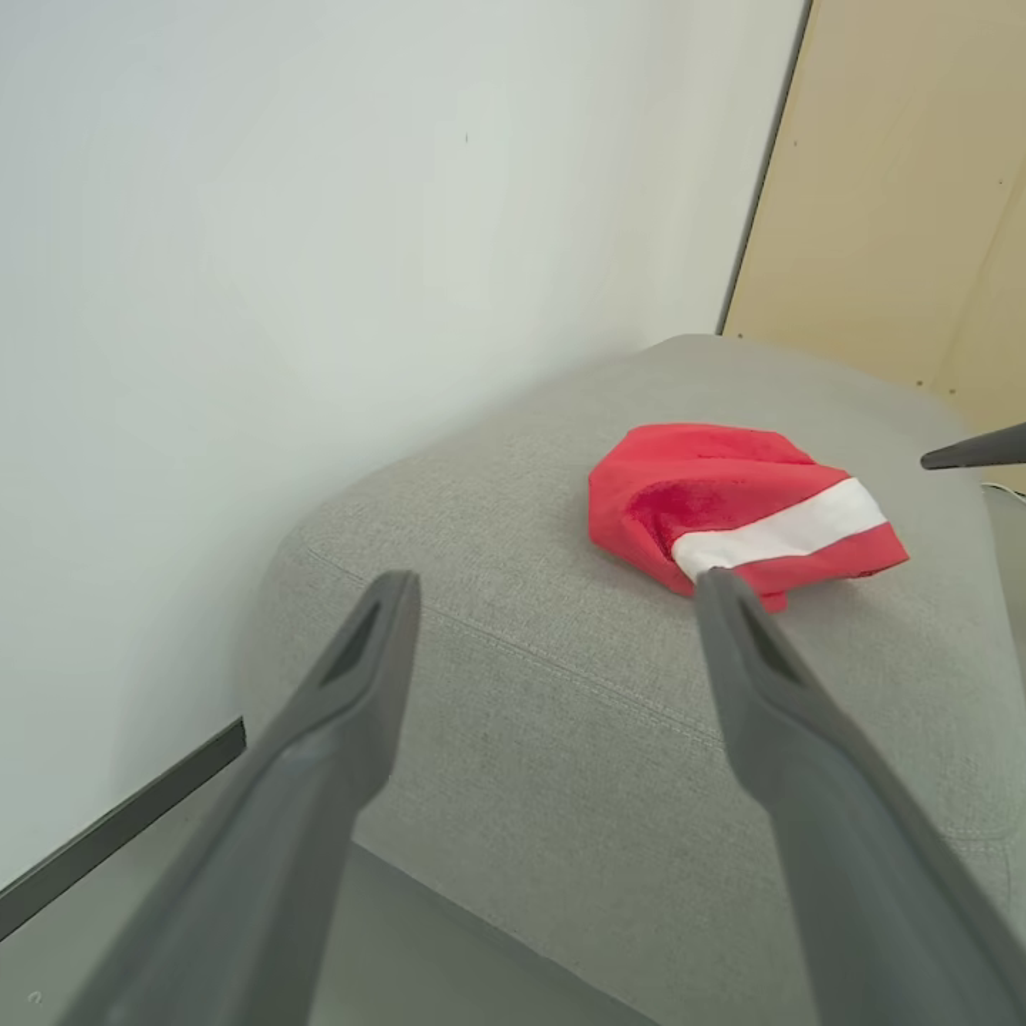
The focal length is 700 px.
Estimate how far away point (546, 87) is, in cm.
75.5
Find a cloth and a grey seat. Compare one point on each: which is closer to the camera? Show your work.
Cloth: pixel (714, 496), depth ≈ 46.0 cm
Grey seat: pixel (562, 810), depth ≈ 41.8 cm
Compare the depths: 41.8 < 46.0
Closer to the camera: grey seat
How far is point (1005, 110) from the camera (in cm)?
134.7
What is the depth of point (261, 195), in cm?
49.9
